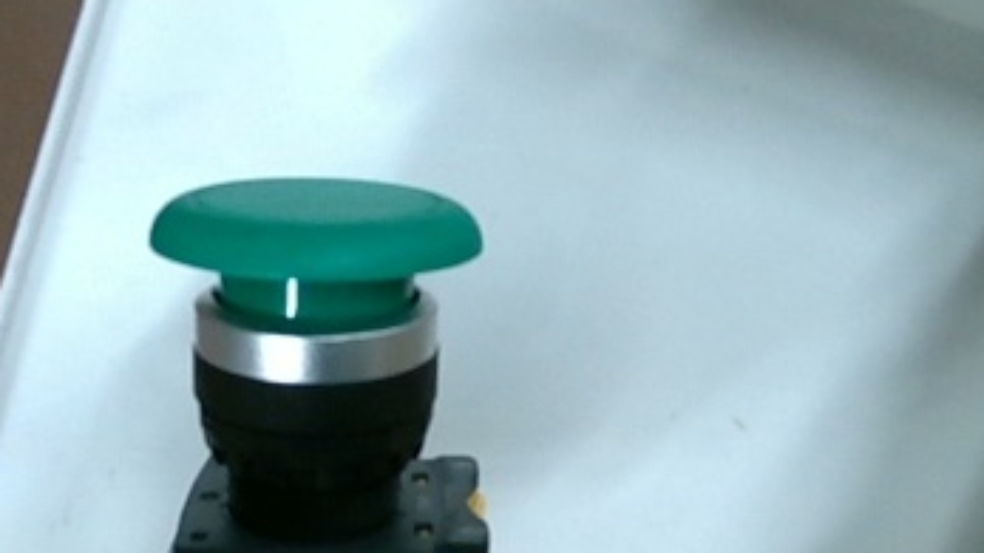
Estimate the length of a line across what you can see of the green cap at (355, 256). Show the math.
Real span: about 3.8 cm
Edges: (165, 256), (472, 256)
Span in the image = 472 - 165 = 307 px
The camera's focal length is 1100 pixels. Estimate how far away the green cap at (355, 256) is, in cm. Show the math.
Depth = focal length * real span / span in the image = 1100 * 3.8 / 307 = 13.6 cm
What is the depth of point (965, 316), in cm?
19.2
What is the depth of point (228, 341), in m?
0.134
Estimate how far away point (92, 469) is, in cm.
17.5
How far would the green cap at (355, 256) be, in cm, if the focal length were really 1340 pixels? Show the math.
Depth = focal length * real span / span in the image = 1340 * 3.8 / 307 = 16.6 cm
